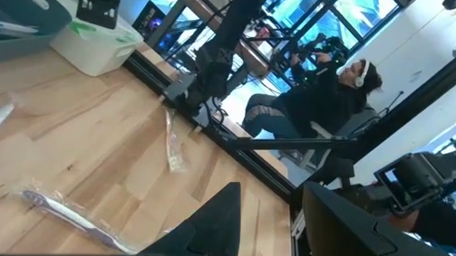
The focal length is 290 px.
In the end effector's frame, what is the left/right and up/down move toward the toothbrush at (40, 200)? 24.6 cm left and 12.0 cm down.
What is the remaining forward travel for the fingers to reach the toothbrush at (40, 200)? 18.5 cm.
